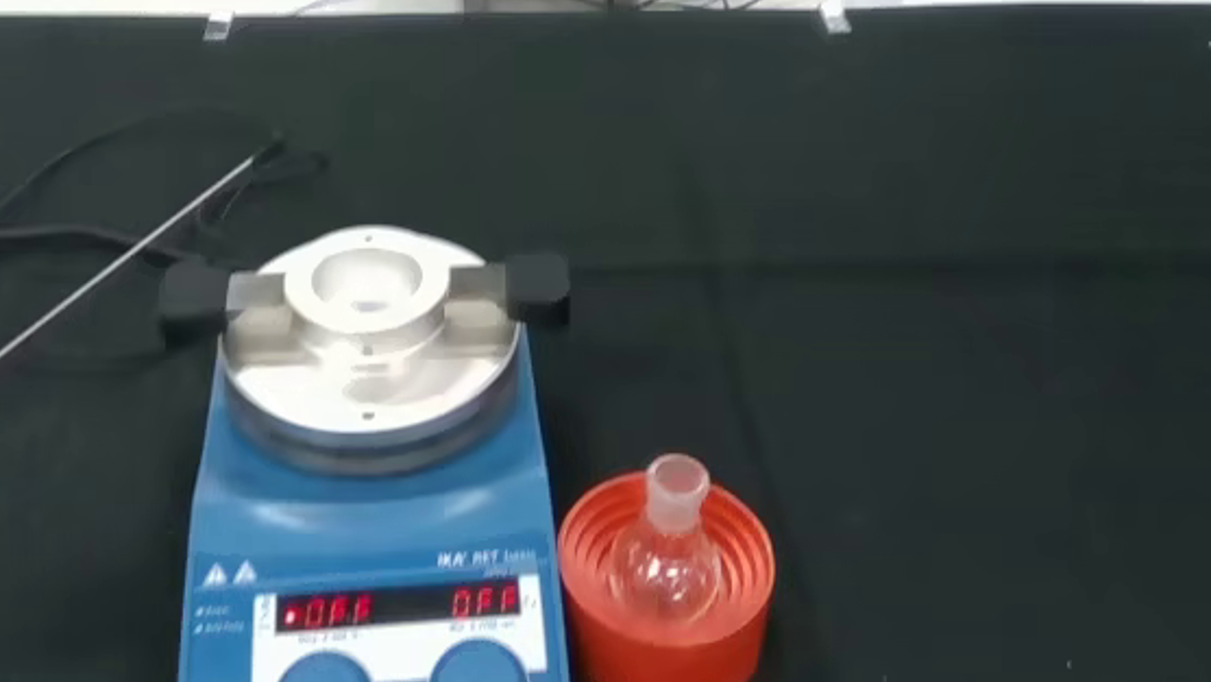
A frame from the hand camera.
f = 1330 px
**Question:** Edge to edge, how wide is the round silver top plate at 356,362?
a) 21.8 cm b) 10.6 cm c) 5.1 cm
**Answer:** b)

